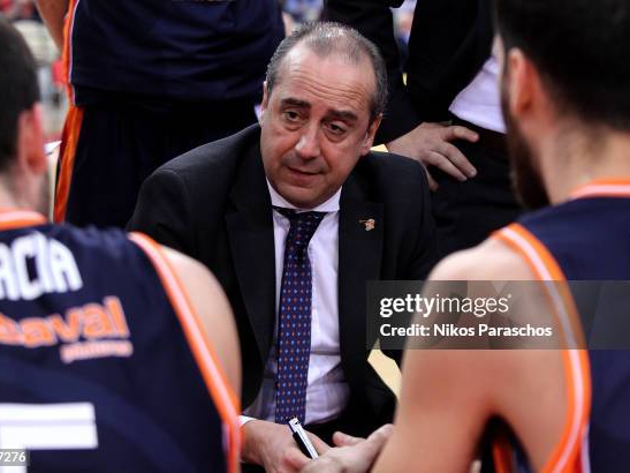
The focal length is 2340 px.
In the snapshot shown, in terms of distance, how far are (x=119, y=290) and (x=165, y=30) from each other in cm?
344

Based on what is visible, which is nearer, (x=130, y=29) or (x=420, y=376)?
(x=420, y=376)

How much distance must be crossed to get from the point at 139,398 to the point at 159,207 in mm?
2282

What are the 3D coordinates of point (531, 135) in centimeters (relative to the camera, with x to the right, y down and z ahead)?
(31, -15, 339)

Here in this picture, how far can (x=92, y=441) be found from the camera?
3.00m

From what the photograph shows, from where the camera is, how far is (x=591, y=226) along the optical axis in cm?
314

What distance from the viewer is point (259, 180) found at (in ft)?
18.1

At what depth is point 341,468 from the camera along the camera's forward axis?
461cm

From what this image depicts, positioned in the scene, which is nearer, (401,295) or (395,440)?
(395,440)

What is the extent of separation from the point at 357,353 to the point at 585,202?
2.26 metres

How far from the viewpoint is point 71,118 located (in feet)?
22.6

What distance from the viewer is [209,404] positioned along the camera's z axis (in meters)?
3.11

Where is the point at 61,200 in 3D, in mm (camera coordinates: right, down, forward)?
(-756, -108, 6969)

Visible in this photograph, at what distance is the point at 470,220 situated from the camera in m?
6.16

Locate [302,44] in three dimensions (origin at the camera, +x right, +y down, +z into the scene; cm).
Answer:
(-3, -46, 563)

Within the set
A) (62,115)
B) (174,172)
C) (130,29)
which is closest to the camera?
(174,172)

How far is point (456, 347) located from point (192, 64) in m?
3.48

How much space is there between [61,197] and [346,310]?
5.83ft

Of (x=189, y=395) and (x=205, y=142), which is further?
(x=205, y=142)

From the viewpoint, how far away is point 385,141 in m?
6.34

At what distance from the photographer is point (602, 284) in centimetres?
312

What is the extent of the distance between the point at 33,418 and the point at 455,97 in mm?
3326

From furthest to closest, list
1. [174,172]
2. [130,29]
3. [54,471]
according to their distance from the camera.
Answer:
[130,29] > [174,172] > [54,471]
